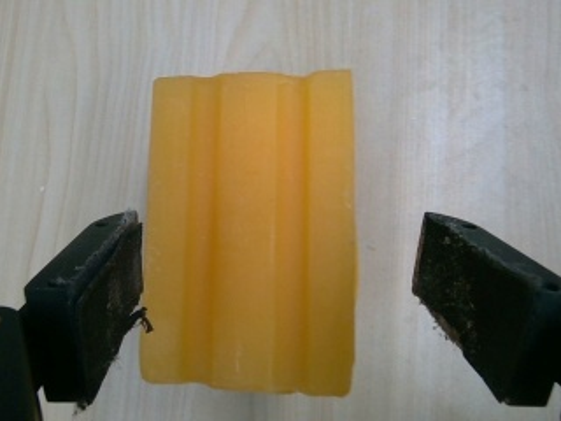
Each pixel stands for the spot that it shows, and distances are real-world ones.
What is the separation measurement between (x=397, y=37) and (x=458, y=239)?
171mm

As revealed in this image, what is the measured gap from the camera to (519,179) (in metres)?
0.208

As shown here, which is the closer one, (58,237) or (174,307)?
(174,307)

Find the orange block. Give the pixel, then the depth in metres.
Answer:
(255, 234), 0.123 metres

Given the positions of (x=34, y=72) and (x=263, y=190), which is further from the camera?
(x=34, y=72)

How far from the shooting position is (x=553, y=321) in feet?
0.223

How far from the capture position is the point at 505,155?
0.689ft

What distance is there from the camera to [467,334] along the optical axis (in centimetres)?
8.4

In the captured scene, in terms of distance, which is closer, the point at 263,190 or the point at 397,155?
the point at 263,190

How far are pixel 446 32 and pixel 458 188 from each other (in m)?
0.088

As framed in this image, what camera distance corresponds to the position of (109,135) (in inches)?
8.72

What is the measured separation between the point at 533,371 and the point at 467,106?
0.573ft

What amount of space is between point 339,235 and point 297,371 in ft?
0.146

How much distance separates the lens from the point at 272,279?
0.400 ft

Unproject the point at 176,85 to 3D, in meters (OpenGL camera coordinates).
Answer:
(-0.037, 0.044, -0.131)

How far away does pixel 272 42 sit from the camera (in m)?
0.223

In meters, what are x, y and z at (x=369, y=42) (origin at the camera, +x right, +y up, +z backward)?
(0.050, 0.095, -0.220)

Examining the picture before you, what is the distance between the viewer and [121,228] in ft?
0.272
